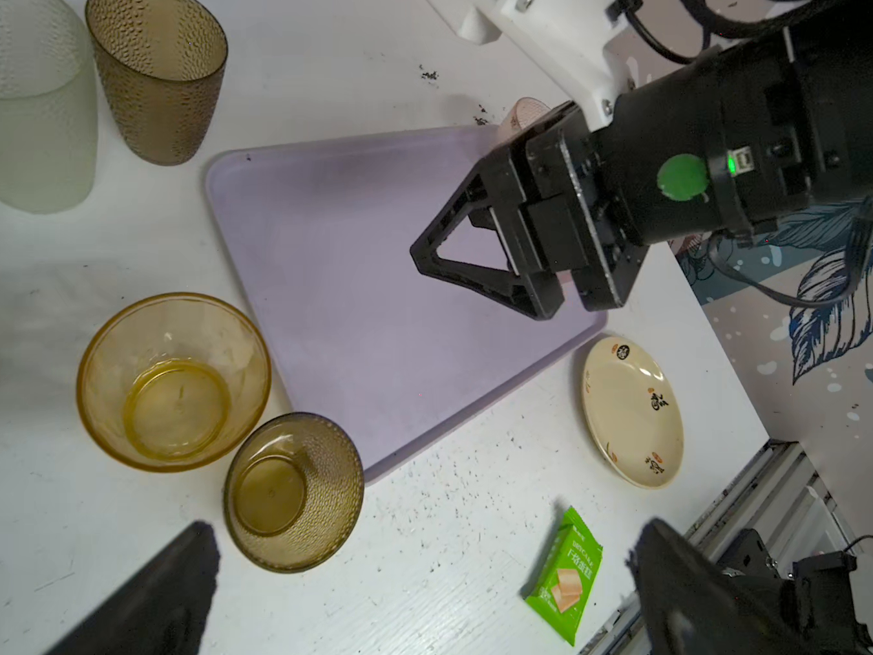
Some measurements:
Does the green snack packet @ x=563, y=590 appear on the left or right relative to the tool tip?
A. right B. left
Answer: A
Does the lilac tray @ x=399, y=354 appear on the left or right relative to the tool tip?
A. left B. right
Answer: A
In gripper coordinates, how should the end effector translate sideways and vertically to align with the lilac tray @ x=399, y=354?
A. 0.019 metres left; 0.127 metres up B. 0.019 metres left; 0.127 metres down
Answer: B
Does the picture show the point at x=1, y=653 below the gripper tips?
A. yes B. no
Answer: A
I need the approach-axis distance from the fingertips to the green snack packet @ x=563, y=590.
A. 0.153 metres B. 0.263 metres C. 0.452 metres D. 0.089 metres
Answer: A
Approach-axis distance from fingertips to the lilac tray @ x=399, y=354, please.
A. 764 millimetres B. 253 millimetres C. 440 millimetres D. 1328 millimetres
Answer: B
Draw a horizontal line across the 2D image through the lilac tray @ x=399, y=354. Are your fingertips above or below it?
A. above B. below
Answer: B
